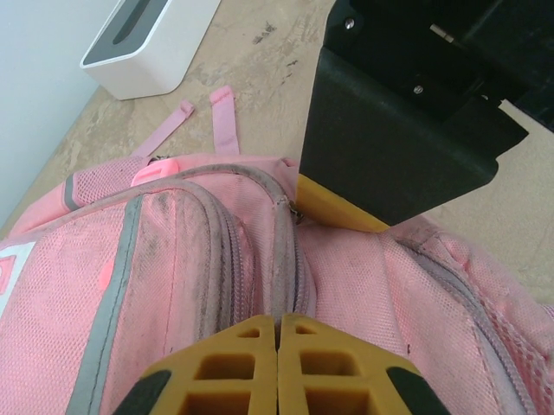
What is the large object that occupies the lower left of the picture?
A pink backpack.
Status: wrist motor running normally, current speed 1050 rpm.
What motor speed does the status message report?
The status message reports a motor speed of 1050 rpm.
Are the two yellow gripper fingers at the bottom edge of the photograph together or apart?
Together.
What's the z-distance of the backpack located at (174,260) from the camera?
14.0 cm
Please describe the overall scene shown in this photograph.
A pink backpack with grey trim lies on a beige, marked surface, with yellow gripper fingers visible at the bottom edge. A black device with a yellow-orange tip extends in from the upper right. A white, box-like object with a grey top is near the upper left.
